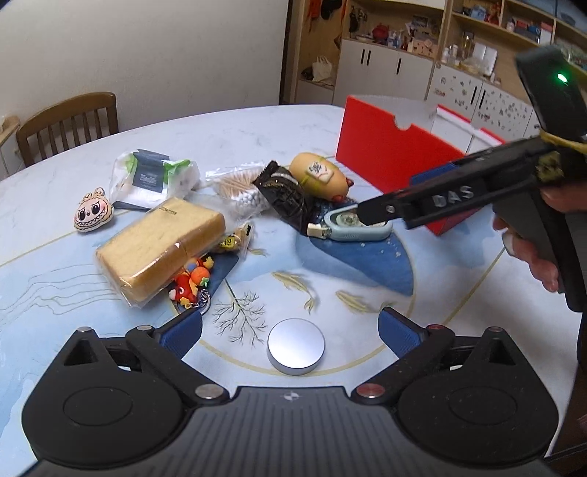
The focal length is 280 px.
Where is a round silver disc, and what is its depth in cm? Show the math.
Position in the image: (296, 345)
Edges: (266, 347), (325, 347)
Size in pixels = 325 − 266 = 59 px
Physical size ≈ 3.9 cm
Distance from the camera = focal length × physical size / size in pixels = 280 × 3.9 / 59 = 18.5 cm
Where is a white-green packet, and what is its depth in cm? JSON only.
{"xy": [154, 176], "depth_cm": 27.3}
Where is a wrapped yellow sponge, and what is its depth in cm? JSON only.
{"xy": [161, 246], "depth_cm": 19.5}
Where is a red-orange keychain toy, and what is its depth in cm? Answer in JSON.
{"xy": [193, 282], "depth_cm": 20.7}
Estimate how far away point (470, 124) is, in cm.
41.3
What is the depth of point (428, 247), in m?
0.285
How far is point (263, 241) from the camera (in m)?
0.265
